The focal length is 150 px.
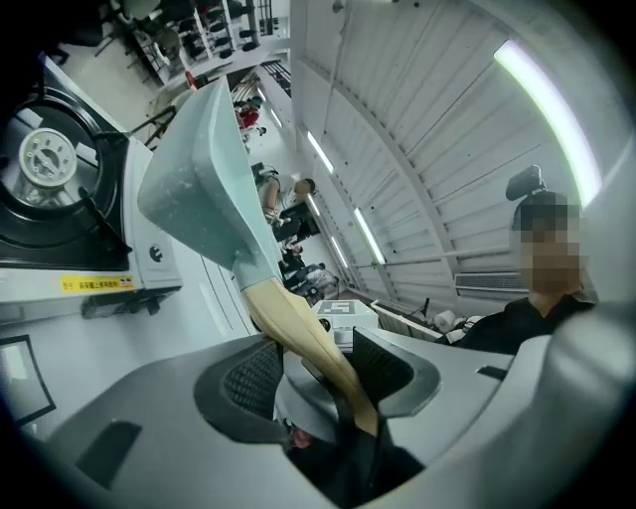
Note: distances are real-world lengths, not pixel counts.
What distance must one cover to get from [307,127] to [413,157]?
3475 millimetres

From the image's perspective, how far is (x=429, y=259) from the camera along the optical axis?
209.1cm

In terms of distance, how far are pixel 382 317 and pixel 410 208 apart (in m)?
1.787

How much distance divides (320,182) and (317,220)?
3.684 ft

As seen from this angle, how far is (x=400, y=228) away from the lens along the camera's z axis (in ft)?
8.065

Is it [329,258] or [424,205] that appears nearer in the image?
[424,205]

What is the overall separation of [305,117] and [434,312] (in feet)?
18.556

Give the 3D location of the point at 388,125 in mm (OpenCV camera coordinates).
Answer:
(982, -1819, 1573)

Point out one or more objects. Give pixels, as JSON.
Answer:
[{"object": "handle", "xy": [289, 323]}, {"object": "pan", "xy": [198, 183]}, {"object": "stove", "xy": [50, 189]}]

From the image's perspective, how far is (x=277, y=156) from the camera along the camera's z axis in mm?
3997

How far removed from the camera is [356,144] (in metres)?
2.373

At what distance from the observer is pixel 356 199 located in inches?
135.45

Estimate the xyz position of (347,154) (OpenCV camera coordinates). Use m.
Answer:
(0.638, -2.170, 2.796)

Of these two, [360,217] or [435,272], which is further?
[360,217]

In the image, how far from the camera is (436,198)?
5.030 ft

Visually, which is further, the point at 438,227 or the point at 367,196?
the point at 367,196

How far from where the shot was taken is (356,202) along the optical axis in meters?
3.501

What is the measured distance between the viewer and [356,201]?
136.87 inches
